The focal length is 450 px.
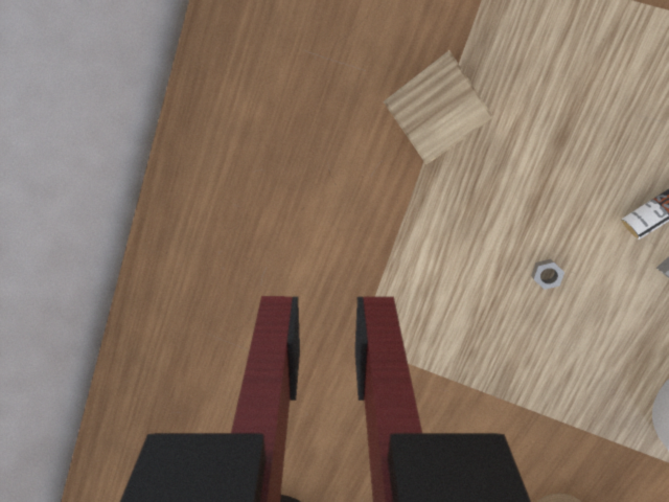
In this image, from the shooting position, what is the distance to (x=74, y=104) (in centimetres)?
31.1

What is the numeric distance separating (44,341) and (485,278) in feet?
1.244

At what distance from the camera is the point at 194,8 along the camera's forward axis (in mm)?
357

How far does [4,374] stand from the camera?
0.364 metres

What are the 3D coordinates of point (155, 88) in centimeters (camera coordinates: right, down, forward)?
(-15.4, -14.0, 38.8)

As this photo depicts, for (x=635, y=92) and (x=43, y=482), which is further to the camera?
(x=43, y=482)

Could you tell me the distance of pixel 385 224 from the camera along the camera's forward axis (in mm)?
370

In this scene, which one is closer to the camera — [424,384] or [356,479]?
[424,384]

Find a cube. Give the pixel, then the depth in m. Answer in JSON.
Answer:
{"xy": [438, 108], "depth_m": 0.291}

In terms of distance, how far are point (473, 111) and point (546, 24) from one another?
91mm

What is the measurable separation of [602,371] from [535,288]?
0.088m

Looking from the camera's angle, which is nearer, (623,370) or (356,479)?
(623,370)

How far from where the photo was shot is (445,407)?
1.311 ft

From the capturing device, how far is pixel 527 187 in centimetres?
33.9

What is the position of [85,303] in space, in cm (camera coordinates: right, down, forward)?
(-23.6, 5.0, 42.9)

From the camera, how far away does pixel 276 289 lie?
1.327ft

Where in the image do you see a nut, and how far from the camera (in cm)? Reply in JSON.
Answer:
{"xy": [550, 281], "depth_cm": 34.7}

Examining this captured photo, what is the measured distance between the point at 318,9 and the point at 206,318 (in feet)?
0.923

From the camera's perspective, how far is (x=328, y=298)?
396mm
